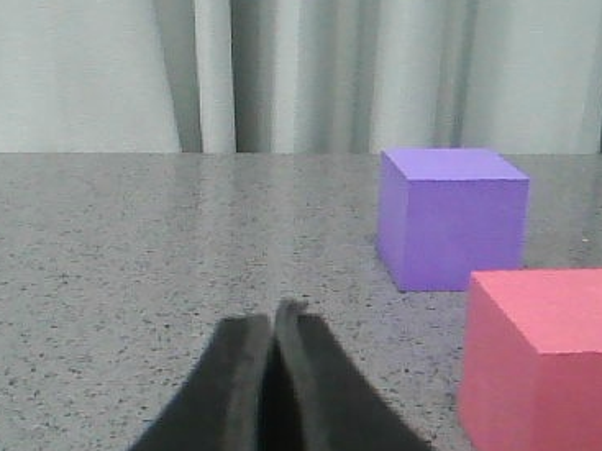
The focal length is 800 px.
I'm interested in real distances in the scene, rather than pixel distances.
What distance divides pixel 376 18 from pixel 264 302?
344 millimetres

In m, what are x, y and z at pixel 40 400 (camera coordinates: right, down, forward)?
(-0.099, 0.067, 0.308)

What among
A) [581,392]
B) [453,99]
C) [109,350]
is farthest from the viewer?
[453,99]

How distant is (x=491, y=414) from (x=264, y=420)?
0.191 m

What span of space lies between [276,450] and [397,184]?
319 mm

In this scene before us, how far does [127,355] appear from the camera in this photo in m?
0.342

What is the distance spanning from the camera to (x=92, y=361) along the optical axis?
0.337m

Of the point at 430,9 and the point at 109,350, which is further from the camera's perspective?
the point at 430,9

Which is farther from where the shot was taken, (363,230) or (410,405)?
(363,230)

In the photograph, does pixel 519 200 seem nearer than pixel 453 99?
Yes

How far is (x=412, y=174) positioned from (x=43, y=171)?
31.4 centimetres

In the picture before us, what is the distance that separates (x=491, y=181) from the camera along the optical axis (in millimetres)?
397

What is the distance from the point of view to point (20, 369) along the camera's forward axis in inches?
12.96

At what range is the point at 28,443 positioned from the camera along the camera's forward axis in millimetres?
284

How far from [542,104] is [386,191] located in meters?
0.298

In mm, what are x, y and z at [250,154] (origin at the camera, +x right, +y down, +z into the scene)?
(-42, -58, 657)

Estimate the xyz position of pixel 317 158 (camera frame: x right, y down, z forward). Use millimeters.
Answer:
(13, -55, 652)

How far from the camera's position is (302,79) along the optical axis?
0.651 metres

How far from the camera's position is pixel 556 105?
679 millimetres

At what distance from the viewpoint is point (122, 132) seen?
2.129 feet

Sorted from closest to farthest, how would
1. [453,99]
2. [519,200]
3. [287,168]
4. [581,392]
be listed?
1. [581,392]
2. [519,200]
3. [287,168]
4. [453,99]

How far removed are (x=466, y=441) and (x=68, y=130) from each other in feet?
1.491

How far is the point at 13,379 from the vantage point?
0.322 metres
